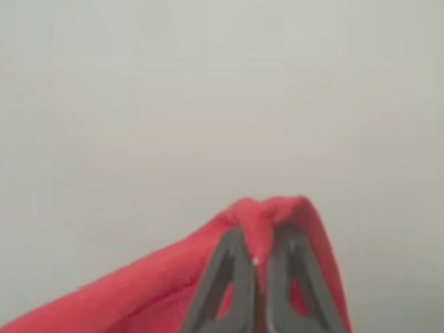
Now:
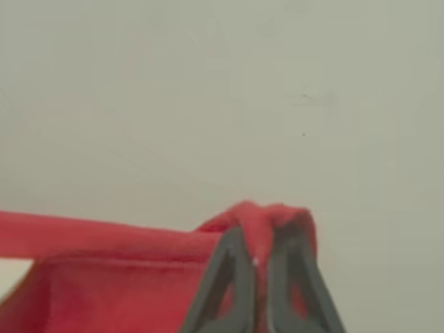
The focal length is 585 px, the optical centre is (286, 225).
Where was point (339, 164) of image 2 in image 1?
out of view
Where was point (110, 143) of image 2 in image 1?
out of view
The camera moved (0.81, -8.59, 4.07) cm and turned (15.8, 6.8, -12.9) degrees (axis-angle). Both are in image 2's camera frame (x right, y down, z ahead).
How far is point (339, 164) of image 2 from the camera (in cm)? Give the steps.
Same point in image 1: out of view, so can't triangulate
Depth ~ 40.6 cm
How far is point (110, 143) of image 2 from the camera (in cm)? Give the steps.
Same point in image 1: out of view, so can't triangulate
Depth ~ 41.5 cm
